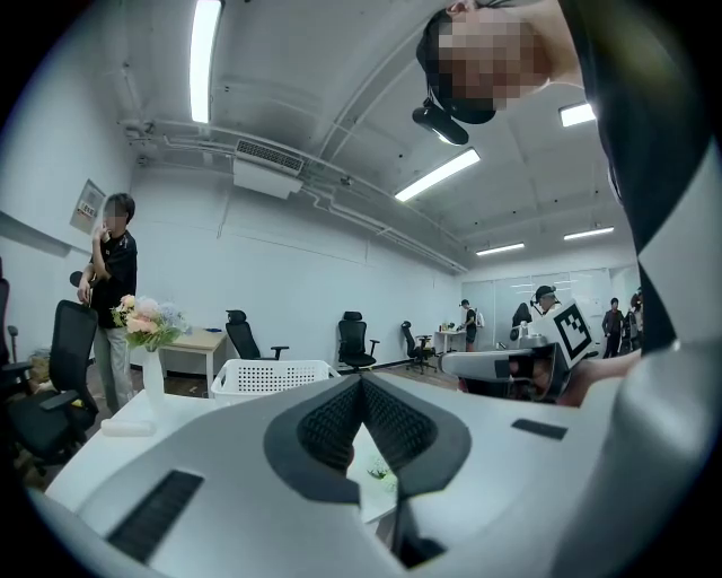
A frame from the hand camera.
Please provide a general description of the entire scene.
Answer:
The photograph is a wide-angle view from a gripper in a bright room with white walls, exposed ceiling pipes and strip lighting. A person in dark clothing leans in at the upper right, and several other people are visible further away. Office furniture is placed around the room, and the gripper's dark jaws occupy the foreground.
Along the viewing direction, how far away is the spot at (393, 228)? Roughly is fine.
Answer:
approximately 3.1 m
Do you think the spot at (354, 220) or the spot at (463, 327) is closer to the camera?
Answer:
the spot at (354, 220)
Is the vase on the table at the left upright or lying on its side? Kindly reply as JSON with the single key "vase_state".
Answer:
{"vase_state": "upright"}
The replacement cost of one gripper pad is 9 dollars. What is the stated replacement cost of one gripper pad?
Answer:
9 dollars
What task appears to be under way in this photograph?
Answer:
Apparently flower arranging with a gripper
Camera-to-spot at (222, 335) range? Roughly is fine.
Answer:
approximately 1.7 m
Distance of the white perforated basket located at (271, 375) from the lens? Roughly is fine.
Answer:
approximately 0.6 m
